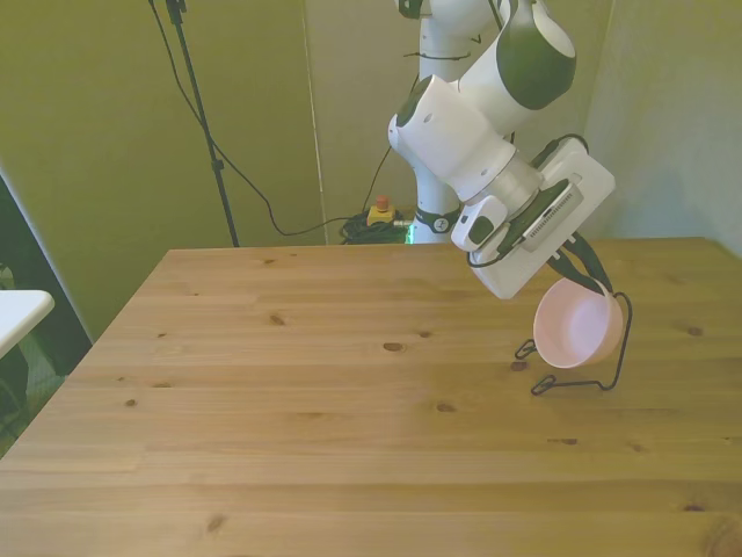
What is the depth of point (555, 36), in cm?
48.4
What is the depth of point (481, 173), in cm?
51.3
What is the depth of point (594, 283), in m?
0.574
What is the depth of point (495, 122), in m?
0.547
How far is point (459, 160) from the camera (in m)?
0.509
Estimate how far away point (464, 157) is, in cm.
50.7
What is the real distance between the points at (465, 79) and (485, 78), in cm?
3.6
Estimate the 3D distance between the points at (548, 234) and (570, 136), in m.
0.119
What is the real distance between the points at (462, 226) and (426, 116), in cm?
13.9
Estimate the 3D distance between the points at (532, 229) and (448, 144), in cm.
14.8
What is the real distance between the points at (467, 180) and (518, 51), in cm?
14.1
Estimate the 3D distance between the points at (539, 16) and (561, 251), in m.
0.264
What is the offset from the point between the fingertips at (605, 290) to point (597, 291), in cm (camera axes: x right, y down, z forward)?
-1.6, 0.1, -1.2
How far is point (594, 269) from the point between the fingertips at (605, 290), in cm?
3.9
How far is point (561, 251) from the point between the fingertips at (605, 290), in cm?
8.6
